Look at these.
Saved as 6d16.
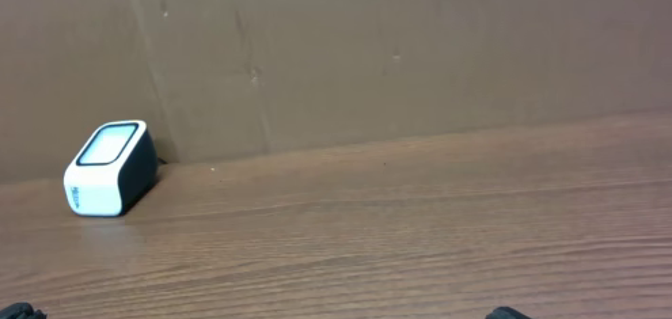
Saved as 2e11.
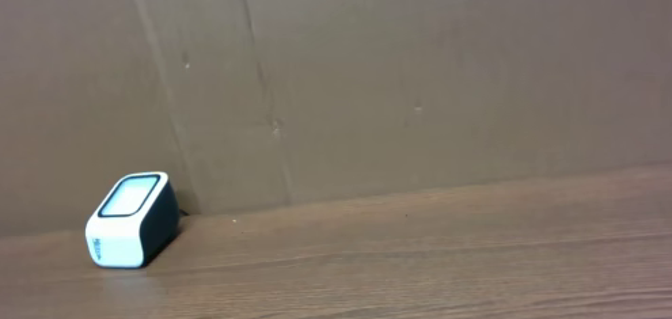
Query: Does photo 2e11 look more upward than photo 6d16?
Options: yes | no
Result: yes
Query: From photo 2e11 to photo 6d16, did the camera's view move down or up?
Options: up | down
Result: down
